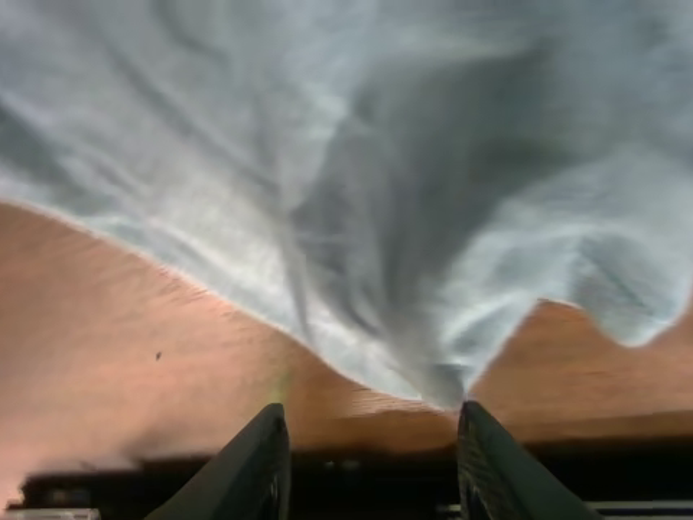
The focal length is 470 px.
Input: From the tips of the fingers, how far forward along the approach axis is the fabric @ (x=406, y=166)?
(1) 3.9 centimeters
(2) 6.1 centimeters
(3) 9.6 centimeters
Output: (1)
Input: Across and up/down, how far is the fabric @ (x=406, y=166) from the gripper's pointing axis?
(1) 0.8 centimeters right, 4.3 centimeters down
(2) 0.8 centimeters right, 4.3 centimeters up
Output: (2)
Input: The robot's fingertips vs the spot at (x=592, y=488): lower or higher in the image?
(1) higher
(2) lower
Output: (1)
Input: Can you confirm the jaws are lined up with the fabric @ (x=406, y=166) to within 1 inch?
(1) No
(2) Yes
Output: (1)
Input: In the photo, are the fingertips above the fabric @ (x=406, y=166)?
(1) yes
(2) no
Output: (2)
